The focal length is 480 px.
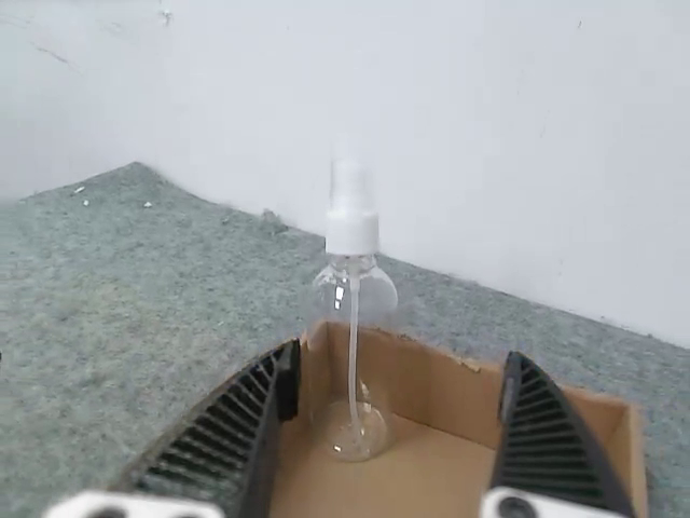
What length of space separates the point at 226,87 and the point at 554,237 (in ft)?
1.111

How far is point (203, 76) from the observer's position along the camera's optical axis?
1.628 feet

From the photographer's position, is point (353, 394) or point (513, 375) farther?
point (353, 394)

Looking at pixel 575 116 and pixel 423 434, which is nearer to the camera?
pixel 423 434

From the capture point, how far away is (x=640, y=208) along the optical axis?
1.046ft

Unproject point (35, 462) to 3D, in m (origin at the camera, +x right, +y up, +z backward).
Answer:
(-0.159, -0.101, -0.241)

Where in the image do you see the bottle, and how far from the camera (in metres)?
[350, 313], 0.218 metres

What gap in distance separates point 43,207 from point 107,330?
273mm

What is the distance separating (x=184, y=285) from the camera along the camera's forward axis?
0.394m

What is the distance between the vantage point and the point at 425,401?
0.257 metres

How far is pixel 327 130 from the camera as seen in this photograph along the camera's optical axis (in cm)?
43.3

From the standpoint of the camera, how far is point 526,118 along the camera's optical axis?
0.337 meters

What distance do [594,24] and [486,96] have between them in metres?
0.077

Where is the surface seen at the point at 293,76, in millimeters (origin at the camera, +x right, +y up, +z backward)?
(-55, 163, -432)

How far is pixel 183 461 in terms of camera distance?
85mm

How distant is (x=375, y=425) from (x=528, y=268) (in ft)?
0.618

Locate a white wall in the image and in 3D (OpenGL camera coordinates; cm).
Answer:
(485, 130), at (9.5, 9.5, -35.5)

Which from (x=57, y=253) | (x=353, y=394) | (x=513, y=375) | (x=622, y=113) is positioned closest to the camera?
(x=513, y=375)

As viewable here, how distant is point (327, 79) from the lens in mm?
414
